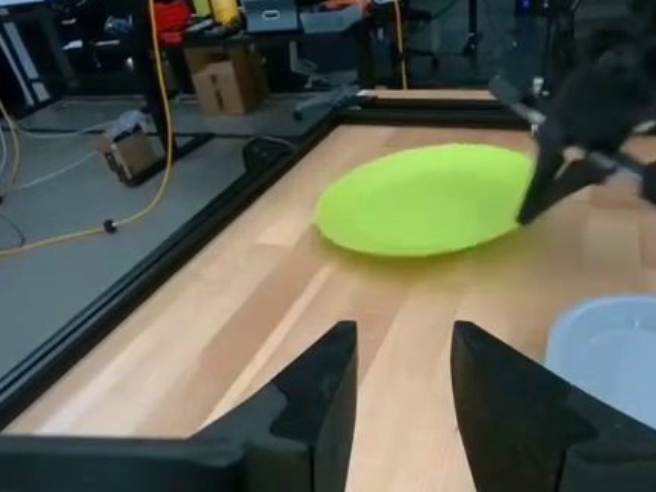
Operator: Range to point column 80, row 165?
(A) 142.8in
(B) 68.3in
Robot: (A) 142.8in
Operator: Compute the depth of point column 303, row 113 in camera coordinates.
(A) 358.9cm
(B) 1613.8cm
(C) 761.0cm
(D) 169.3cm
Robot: (A) 358.9cm
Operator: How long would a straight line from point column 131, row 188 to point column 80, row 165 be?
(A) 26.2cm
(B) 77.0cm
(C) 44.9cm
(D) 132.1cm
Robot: (B) 77.0cm
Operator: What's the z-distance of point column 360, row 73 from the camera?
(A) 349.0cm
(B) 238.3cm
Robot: (B) 238.3cm
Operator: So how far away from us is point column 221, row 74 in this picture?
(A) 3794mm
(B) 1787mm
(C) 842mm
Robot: (A) 3794mm
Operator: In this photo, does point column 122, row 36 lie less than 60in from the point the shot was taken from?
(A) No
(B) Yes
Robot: (A) No
